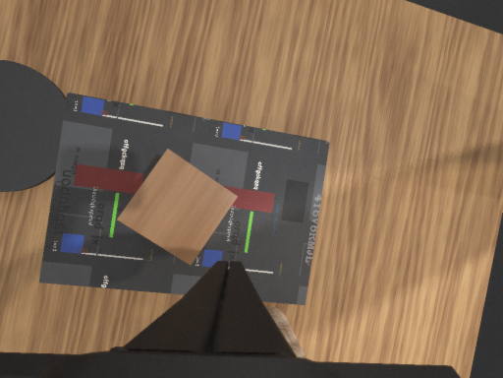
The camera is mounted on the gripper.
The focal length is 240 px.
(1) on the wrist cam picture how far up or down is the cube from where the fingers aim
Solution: 2.0 cm up.
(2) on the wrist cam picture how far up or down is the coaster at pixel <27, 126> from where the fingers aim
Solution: 5.7 cm up.
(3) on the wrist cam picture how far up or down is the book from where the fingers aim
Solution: 4.0 cm up.
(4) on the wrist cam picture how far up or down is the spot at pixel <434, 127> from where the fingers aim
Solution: 5.3 cm up.
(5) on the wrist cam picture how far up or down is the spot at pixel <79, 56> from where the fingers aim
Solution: 10.8 cm up.
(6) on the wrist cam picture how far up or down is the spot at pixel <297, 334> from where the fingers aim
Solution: 12.4 cm down.
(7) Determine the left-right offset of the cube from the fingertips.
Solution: 2.8 cm left.
